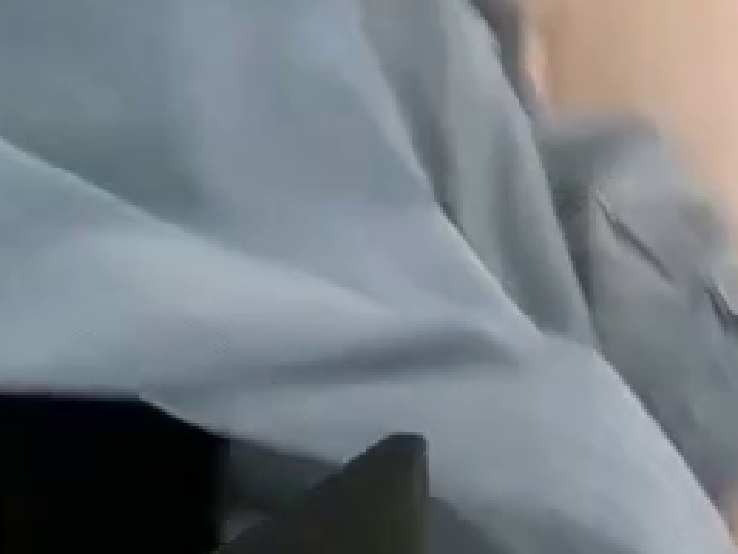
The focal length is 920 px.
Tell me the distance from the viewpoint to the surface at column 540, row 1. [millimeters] 498 mm
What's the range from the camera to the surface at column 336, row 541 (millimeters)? 76 mm
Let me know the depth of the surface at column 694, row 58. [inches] 15.8 in
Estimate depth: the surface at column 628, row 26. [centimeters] 44.1 cm
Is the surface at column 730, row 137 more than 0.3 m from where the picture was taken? Yep
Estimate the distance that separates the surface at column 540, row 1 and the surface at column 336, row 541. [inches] 18.3 in
